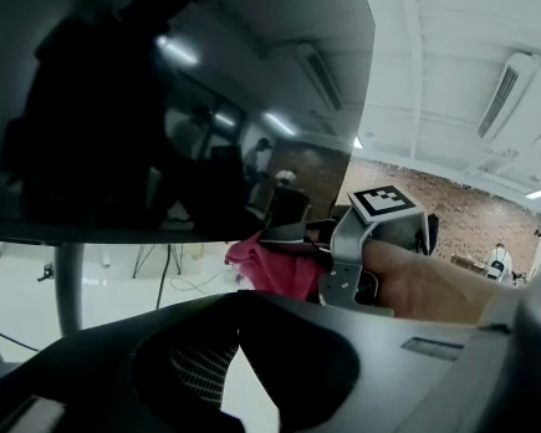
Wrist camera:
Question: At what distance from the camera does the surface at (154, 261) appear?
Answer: 4.7 ft.

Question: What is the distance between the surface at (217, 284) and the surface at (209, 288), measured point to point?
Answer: 0.4 ft.

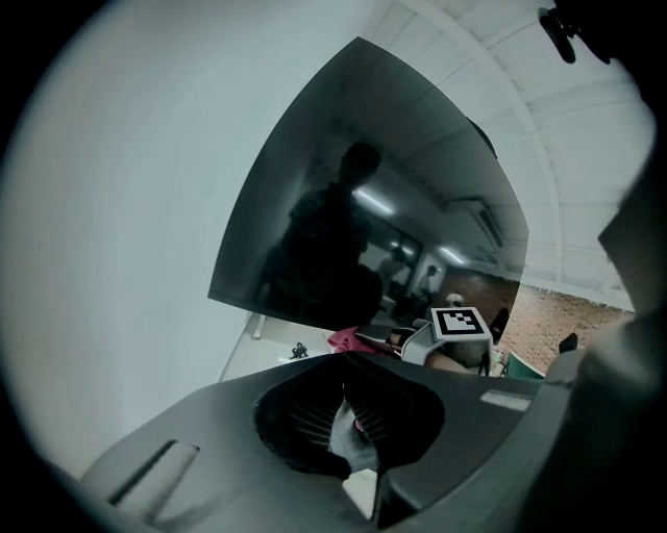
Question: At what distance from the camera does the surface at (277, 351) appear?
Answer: 4.9 ft.

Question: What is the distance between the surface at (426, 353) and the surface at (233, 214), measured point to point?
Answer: 1.0 ft.

